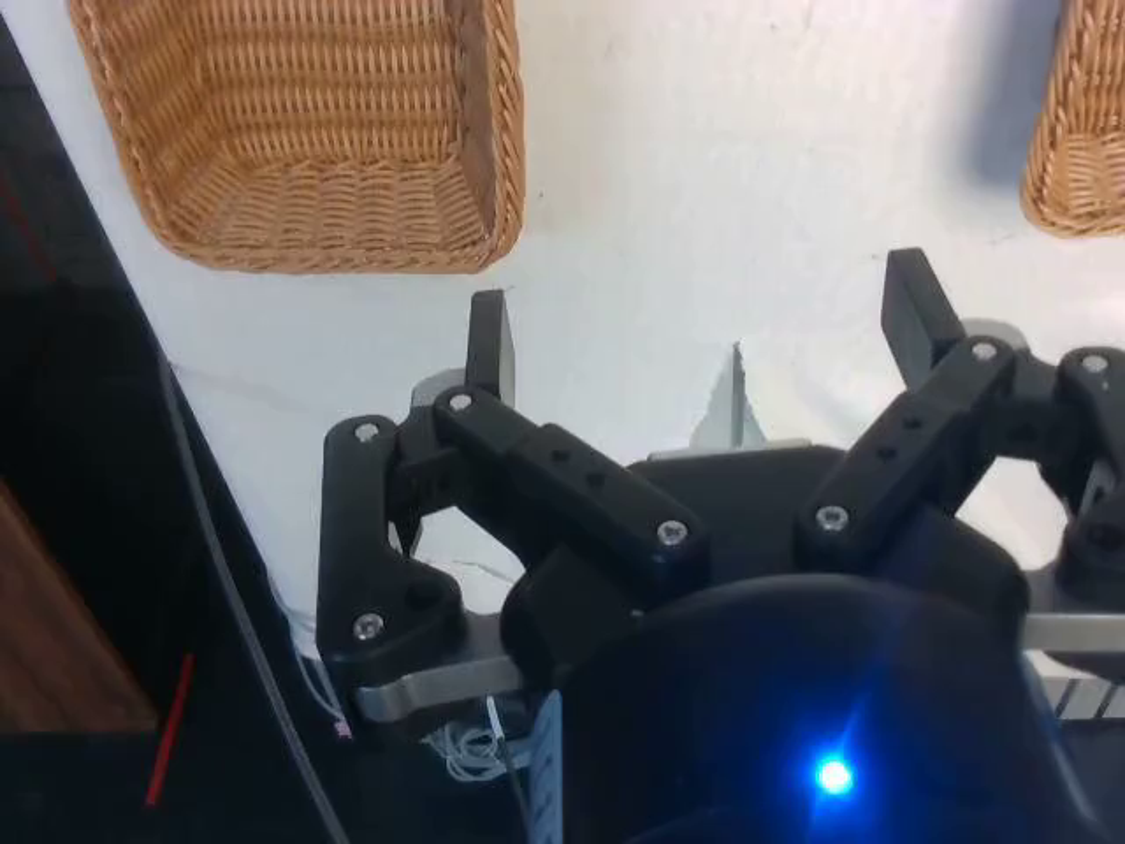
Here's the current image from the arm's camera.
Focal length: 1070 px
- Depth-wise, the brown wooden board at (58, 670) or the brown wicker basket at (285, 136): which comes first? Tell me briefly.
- The brown wicker basket sits closer.
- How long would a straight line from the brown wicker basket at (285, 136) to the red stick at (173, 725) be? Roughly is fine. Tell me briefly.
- Around 80 cm, point to point.
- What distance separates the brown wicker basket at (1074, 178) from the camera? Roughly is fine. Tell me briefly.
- 55 cm.
